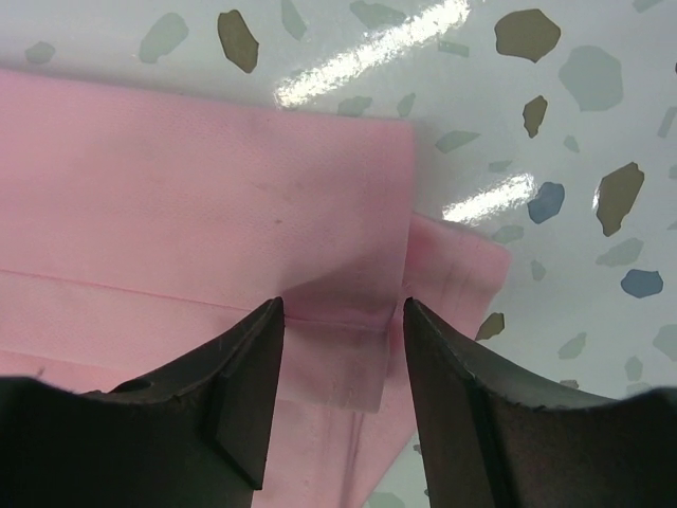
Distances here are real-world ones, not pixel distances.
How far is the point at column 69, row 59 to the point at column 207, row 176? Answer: Around 7.3 centimetres.
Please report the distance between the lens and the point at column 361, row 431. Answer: About 18.9 centimetres.
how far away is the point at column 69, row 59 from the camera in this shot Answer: About 15.0 centimetres.
